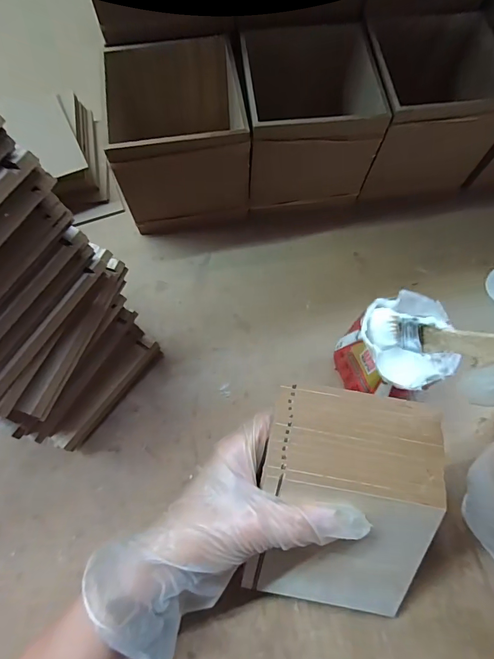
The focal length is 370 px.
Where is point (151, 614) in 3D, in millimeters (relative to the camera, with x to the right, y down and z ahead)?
(-55, 165, 215)

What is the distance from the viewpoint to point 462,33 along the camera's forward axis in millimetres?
340

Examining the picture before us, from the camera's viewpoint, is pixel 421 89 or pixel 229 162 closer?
pixel 229 162

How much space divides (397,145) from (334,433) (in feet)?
1.075

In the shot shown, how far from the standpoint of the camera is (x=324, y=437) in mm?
234

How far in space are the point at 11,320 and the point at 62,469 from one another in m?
0.171

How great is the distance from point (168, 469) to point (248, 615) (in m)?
0.118

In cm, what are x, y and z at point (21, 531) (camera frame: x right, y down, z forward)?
(-17.1, 15.2, 28.1)

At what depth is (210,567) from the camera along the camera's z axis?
8.42 inches

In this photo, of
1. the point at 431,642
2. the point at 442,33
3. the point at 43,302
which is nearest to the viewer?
the point at 43,302

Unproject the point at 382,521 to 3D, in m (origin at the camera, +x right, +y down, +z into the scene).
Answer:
(0.083, 0.118, 0.229)

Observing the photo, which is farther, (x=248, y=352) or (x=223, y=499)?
(x=248, y=352)

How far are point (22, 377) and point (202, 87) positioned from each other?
309 mm

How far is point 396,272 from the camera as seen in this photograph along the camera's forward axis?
0.371m

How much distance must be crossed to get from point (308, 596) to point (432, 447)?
137mm

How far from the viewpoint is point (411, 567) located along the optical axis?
24.0 cm

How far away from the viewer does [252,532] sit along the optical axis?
8.42 inches

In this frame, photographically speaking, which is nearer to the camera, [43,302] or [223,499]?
[43,302]

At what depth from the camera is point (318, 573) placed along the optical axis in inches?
9.96

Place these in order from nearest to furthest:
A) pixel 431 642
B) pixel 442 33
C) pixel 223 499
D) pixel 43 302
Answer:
pixel 43 302 < pixel 223 499 < pixel 431 642 < pixel 442 33

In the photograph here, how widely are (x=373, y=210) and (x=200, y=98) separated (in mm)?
206

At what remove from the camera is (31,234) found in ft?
0.557

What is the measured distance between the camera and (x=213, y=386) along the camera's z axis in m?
0.323
